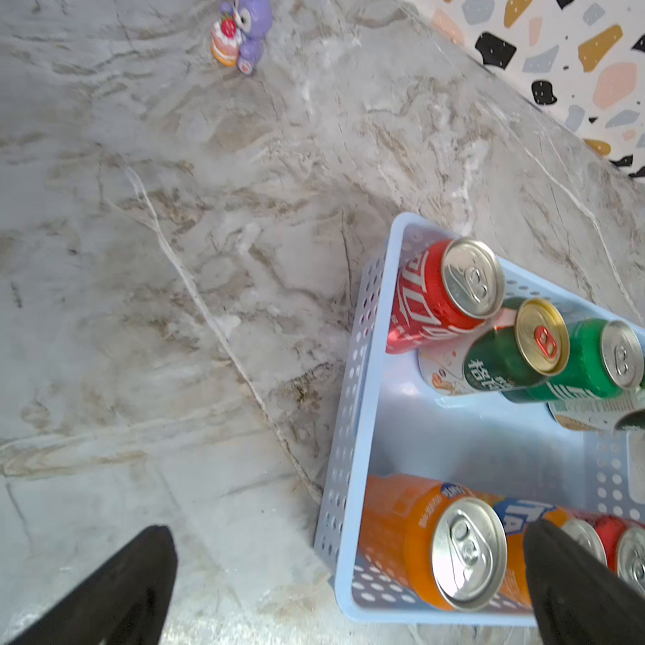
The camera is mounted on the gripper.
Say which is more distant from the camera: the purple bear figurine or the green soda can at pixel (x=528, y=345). The purple bear figurine is the farther one.
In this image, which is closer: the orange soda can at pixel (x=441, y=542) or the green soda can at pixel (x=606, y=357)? The closer one is the orange soda can.
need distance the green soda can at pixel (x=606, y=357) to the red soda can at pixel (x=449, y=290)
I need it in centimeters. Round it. Roughly 16 cm in a straight line.
